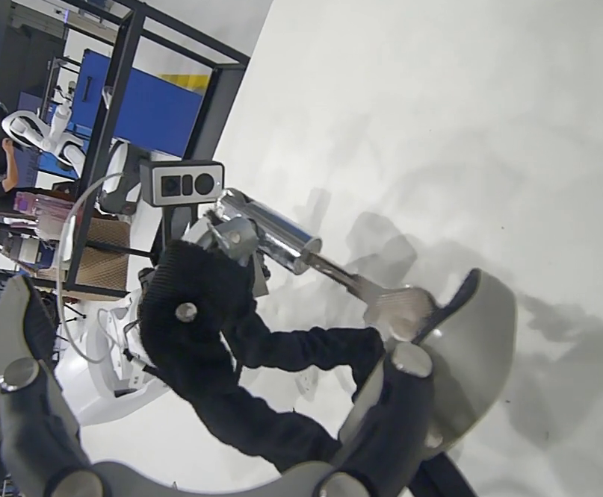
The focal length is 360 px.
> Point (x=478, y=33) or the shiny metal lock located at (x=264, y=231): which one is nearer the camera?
The shiny metal lock located at (x=264, y=231)
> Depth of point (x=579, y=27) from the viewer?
9.5 inches
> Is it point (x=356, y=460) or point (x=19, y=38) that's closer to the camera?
Point (x=356, y=460)
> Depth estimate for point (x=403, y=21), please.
13.8 inches
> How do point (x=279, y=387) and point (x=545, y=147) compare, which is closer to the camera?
Point (x=545, y=147)
